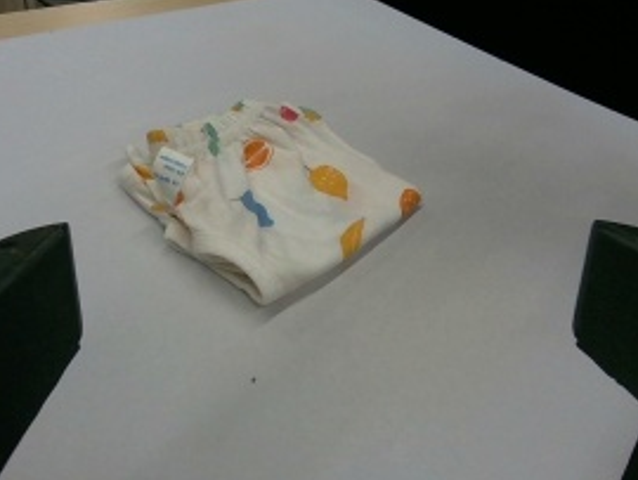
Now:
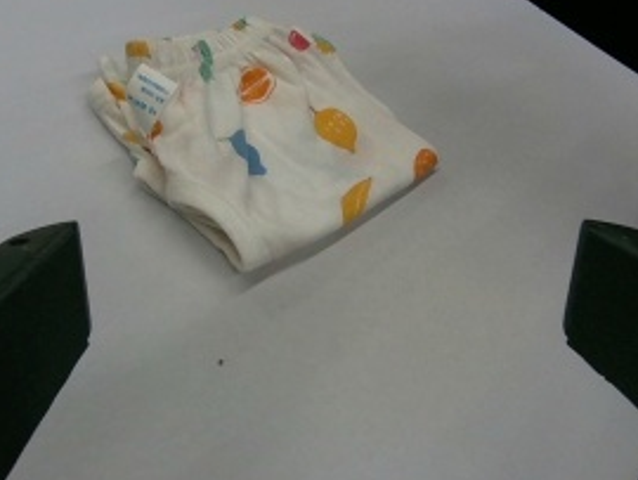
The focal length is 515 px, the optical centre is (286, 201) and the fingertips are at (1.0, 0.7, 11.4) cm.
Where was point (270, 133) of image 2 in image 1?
[273, 191]
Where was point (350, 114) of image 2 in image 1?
[340, 168]
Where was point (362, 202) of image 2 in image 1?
[358, 238]
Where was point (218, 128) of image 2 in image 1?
[229, 192]
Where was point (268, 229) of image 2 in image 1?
[281, 267]
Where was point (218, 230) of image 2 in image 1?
[239, 273]
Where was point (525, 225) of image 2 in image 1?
[507, 244]
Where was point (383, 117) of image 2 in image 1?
[369, 167]
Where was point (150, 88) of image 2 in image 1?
[171, 165]
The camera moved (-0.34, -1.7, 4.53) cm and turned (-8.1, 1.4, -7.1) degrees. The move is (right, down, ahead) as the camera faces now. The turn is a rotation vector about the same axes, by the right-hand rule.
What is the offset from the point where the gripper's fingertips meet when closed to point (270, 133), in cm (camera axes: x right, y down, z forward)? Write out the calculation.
In image 1: (273, 191)
Lens distortion: small
With the camera's turn undone = (273, 191) rotated by (8.1, -1.4, 7.1) degrees = (266, 115)
Disparity in y = 115 − 133 = -18 px
Pixels from centre = 115 − 201 = -86 px
Depth = (focal length × move down − pixels from centre × move ahead) / disparity = (515 × (-1.7) − (-86) × 4.53) / (-18) = (-875.5 − (-389.58)) / (-18) = -485.92 / (-18) = 27.0 cm
Right of the camera = (x − centre x) × depth / focal length = (270 − 286) × 27.0 / 515 = -0.8 cm
Down from the camera = (y − centre y) × depth / focal length = (133 − 201) × 27.0 / 515 = -3.6 cm
Offset = (right, down, depth) − fingertips = (-0.8, -3.6, 27.0) − (1.0, 0.7, 11.4) = (-1.8, -4.3, 15.6) cm
If I closed now, would that point be between the fingertips? no
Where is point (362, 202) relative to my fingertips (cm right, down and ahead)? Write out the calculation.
In image 1: (358, 238)
Lens distortion: small
With the camera's turn undone = (358, 238) rotated by (8.1, -1.4, 7.1) degrees = (345, 173)
Disparity in y = 173 − 202 = -29 px
Pixels from centre = 173 − 201 = -28 px
Depth = (focal length × move down − pixels from centre × move ahead) / disparity = (515 × (-1.7) − (-28) × 4.53) / (-29) = (-875.5 − (-126.84)) / (-29) = -748.66 / (-29) = 25.8 cm
Right of the camera = (x − centre x) × depth / focal length = (362 − 286) × 25.8 / 515 = 3.8 cm
Down from the camera = (y − centre y) × depth / focal length = (202 − 201) × 25.8 / 515 = 0.1 cm
Offset = (right, down, depth) − fingertips = (3.8, 0.1, 25.8) − (1.0, 0.7, 11.4) = (2.8, -0.6, 14.4) cm
If I closed now, would that point be between the fingertips? no
